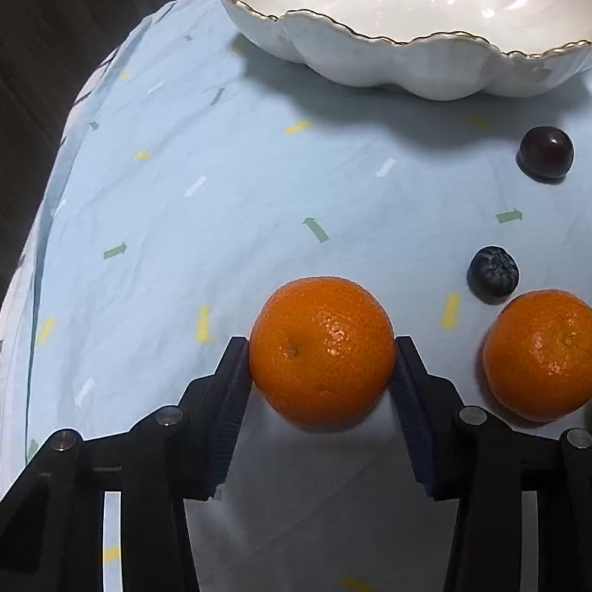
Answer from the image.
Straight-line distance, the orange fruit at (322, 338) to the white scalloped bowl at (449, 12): 0.281 m.
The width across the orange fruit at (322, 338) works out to 0.044 m.
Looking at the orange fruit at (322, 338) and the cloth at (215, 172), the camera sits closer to the orange fruit.
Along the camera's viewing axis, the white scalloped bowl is 0.242 m out.
